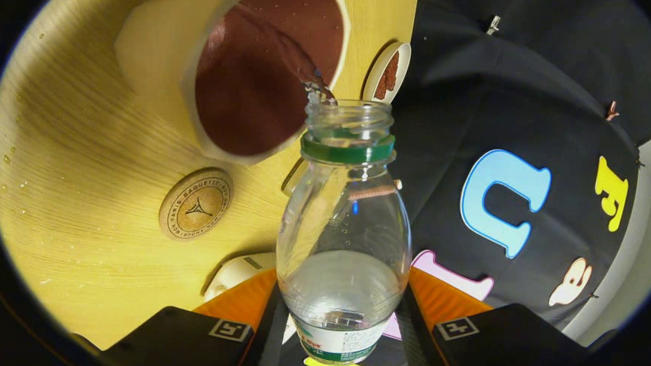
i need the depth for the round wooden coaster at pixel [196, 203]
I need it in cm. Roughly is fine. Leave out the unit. 21
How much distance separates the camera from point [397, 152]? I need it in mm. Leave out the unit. 674
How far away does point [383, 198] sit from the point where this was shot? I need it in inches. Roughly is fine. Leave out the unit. 3
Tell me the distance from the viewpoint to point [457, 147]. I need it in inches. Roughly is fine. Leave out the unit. 25
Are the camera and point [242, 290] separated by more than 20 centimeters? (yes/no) no
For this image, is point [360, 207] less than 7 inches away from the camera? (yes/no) yes
